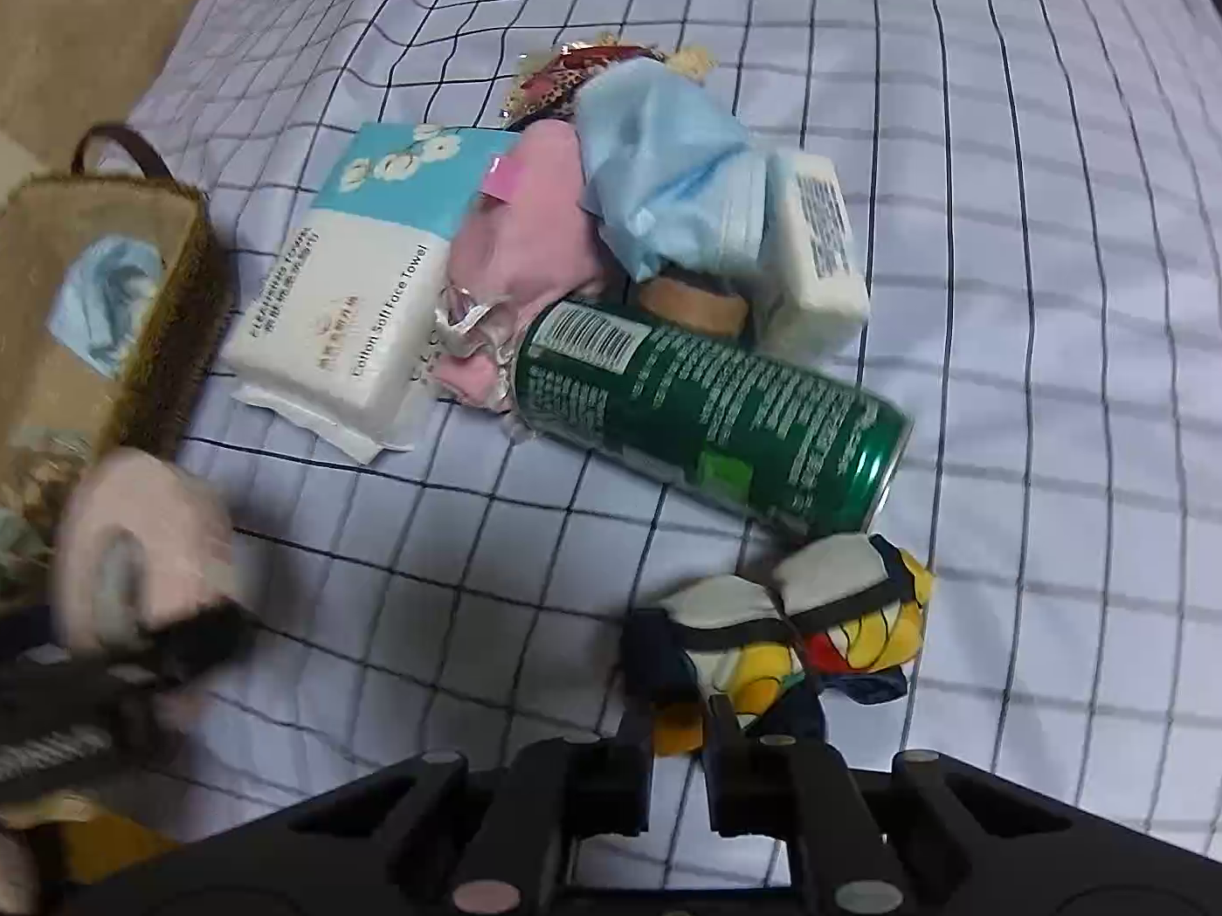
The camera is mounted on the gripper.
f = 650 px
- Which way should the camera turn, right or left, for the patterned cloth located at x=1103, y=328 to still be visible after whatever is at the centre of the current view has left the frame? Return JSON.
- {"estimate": "right"}
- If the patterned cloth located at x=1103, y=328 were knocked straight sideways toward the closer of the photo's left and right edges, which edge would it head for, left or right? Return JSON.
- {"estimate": "right"}
